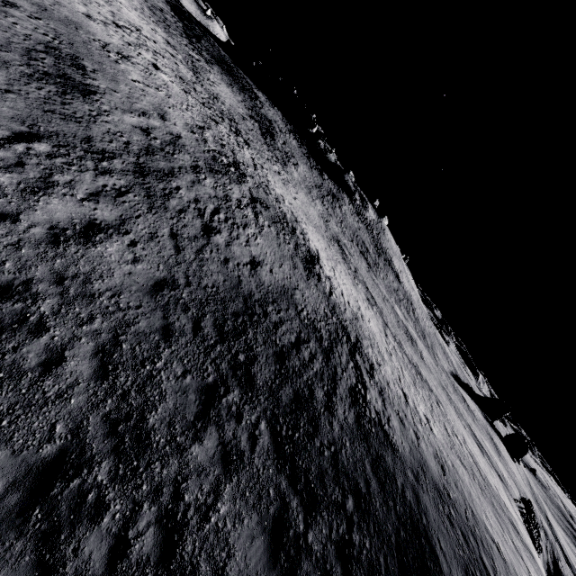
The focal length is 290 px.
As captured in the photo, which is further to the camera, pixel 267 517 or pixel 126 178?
pixel 126 178

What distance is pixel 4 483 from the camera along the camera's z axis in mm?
5039

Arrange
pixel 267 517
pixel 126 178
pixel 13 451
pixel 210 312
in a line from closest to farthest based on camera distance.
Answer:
pixel 13 451 < pixel 267 517 < pixel 210 312 < pixel 126 178

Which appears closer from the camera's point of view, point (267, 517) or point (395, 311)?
point (267, 517)

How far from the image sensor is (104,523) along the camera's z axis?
564 cm

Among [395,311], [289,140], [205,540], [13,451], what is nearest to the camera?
[13,451]

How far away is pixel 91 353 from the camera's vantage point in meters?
7.21

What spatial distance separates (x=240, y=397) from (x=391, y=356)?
20130 millimetres

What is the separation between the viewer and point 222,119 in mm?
31469

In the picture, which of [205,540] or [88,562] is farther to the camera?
[205,540]

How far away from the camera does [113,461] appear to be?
6.30 m

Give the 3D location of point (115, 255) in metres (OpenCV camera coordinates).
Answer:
(-5.60, -1.07, 9.36)

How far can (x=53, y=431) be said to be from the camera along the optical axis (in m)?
5.88

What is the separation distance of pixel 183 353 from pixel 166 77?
23355mm

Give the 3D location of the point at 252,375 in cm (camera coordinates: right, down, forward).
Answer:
(-132, 327, 1072)

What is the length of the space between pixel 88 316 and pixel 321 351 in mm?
10867

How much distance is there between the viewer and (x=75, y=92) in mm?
12219

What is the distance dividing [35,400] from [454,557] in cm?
1704

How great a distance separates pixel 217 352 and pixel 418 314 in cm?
7332

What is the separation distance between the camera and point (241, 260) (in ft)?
48.9

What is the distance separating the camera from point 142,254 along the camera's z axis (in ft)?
33.6

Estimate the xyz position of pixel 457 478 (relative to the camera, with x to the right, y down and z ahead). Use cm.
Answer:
(1114, 1250, 1891)

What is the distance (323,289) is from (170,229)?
12645mm
